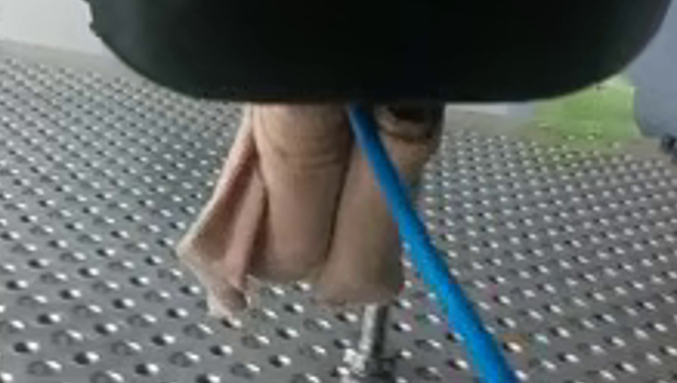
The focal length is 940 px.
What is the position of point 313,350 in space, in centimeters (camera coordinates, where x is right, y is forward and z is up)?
(-0.9, 32.8, -5.6)

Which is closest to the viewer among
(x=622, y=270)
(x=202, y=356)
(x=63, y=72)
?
(x=202, y=356)

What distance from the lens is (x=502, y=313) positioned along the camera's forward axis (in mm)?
375

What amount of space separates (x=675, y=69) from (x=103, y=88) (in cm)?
54.8

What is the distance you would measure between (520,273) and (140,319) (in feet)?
0.571

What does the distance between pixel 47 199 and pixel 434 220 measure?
184mm

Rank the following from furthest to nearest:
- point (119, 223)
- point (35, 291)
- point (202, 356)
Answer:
point (119, 223)
point (35, 291)
point (202, 356)

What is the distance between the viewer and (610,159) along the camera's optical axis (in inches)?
24.28

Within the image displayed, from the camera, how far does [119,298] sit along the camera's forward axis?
34.0 centimetres

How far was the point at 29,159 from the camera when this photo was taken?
0.463 metres

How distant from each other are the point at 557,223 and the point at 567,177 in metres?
0.090

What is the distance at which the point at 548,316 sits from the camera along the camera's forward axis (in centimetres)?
37.9

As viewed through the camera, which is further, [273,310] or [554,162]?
[554,162]

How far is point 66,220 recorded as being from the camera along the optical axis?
1.305ft

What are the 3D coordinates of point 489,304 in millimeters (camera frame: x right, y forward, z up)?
(60, 382, -45)

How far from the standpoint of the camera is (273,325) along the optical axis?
13.29 inches

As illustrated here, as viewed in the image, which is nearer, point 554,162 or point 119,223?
point 119,223

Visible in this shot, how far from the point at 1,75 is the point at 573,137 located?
1.280 feet

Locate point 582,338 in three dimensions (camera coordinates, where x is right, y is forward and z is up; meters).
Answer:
(0.093, 0.366, -0.056)

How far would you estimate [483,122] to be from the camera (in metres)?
0.667

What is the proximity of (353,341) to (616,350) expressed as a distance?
0.334ft

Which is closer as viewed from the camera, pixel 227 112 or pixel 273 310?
pixel 273 310

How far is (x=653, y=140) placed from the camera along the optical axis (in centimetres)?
68.3
